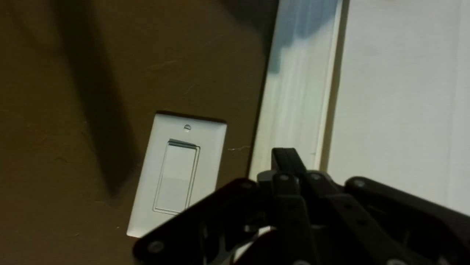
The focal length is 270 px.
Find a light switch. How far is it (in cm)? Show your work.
Position in the image: (180, 159)
Edge pixels: (169, 213), (183, 143)
Span in the image = √((183 − 169)² + (213 − 143)²) = 71 px
Physical span ≈ 6.8 cm
Depth = focal length × physical span / span in the image = 270 × 6.8 / 71 = 25.9 cm
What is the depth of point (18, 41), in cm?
32.2
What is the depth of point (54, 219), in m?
0.270
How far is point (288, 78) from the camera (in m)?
0.267
